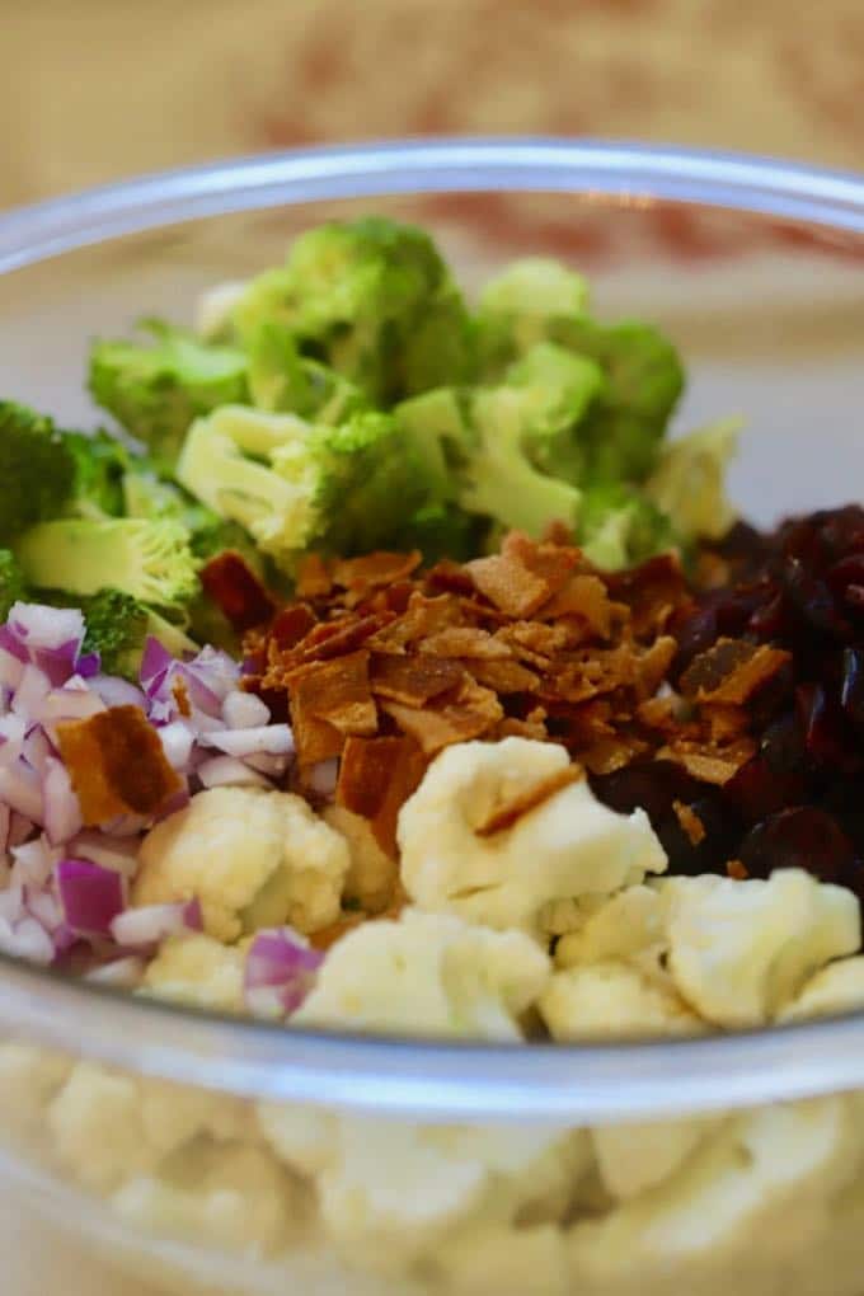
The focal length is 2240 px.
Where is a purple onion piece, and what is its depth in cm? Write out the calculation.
Pixel: (89, 896)
Edges: (71, 859), (108, 934)
Span in the image = sqrt((108 - 71)^2 + (934 - 859)^2) = 84 px
Real span: about 1.1 cm
Depth = focal length * real span / span in the image = 2240 * 1.1 / 84 = 29.3 cm
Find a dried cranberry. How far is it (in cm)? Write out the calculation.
Pixel: (798, 845)
Edges: (741, 843), (854, 848)
Span in the image = sqrt((854 - 741)^2 + (848 - 843)^2) = 113 px
Real span: about 1.7 cm
Depth = focal length * real span / span in the image = 2240 * 1.7 / 113 = 33.7 cm
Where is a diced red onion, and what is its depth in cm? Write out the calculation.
Pixel: (60, 803)
Edges: (55, 757), (64, 840)
Span in the image = sqrt((64 - 55)^2 + (840 - 757)^2) = 83 px
Real span: about 1.2 cm
Depth = focal length * real span / span in the image = 2240 * 1.2 / 83 = 32.4 cm
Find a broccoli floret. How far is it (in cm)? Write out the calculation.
Pixel: (305, 478)
Edges: (181, 460), (426, 497)
Span in the image = sqrt((426 - 181)^2 + (497 - 460)^2) = 248 px
Real span: about 4.4 cm
Depth = focal length * real span / span in the image = 2240 * 4.4 / 248 = 39.7 cm
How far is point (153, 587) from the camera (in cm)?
37.7
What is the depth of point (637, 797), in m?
0.343
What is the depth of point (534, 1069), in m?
0.263
